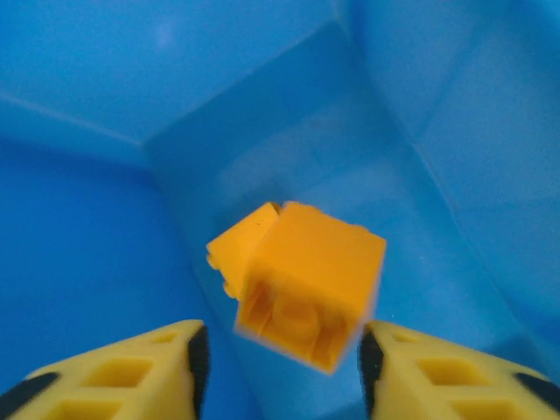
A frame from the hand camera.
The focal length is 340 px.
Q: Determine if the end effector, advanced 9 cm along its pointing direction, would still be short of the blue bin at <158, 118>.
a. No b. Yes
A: b.
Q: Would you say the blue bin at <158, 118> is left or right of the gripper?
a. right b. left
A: b.
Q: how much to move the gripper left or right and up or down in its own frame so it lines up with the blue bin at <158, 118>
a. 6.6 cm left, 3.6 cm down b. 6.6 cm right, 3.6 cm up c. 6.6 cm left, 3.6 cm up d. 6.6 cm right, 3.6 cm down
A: c.
